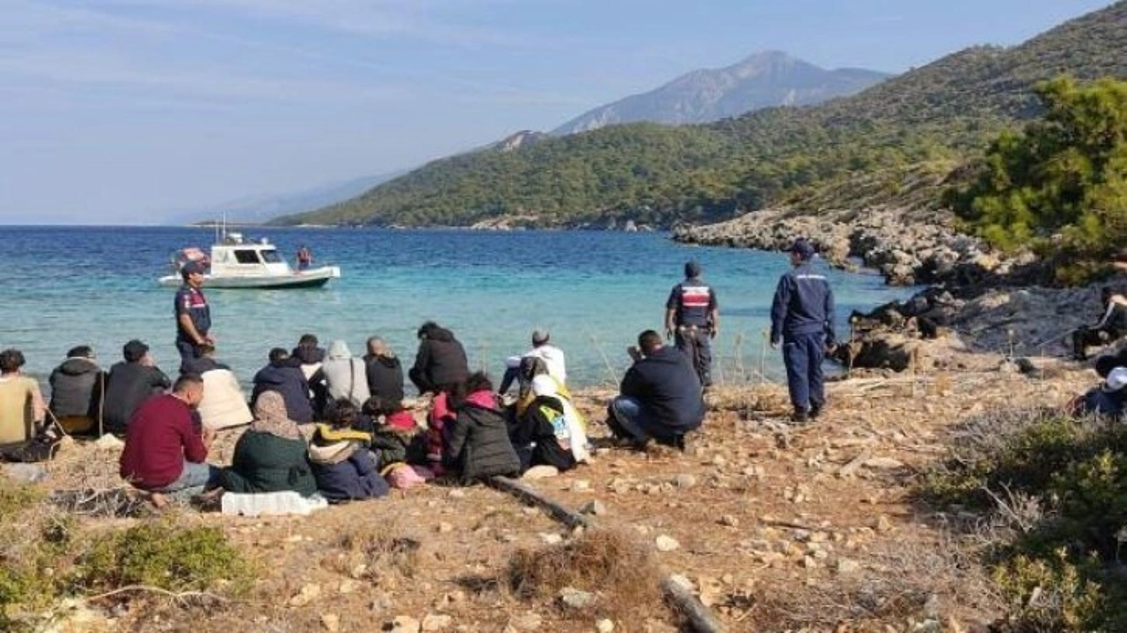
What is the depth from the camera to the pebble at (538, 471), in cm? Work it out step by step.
Edge pixels: (521, 477), (559, 471)
Physical span parallel to the image plane ≈ 33.3 cm
Apparent span = √((559 - 521)² + (477 - 471)²) = 38 px
Focal length ≈ 1020 px
Depth = focal length · physical span / apparent span = 1020 · 33.3 / 38 = 893.8 cm
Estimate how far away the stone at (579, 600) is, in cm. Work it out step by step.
Edge pixels: (558, 594), (594, 603)
Physical span parallel to the image plane ≈ 20.4 cm
Apparent span = √((594 - 558)² + (603 - 594)²) = 37 px
Depth = focal length · physical span / apparent span = 1020 · 20.4 / 37 = 562.4 cm
